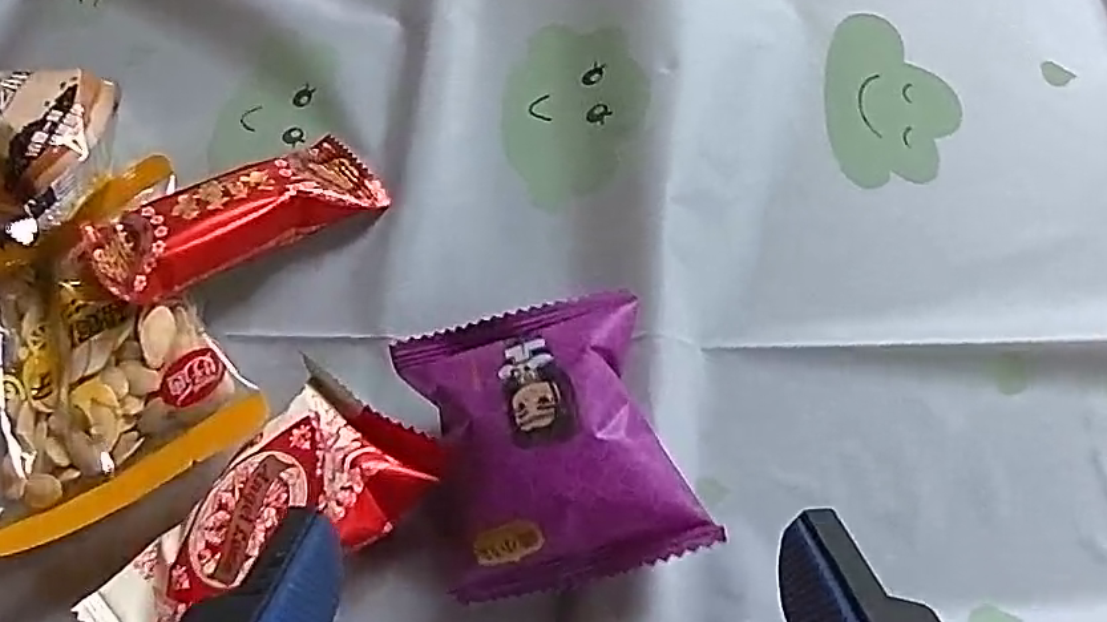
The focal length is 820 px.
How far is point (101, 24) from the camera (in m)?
0.270
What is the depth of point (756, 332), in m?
0.195
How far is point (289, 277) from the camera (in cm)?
21.2
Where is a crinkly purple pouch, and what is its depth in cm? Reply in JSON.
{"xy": [566, 488], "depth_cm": 15.5}
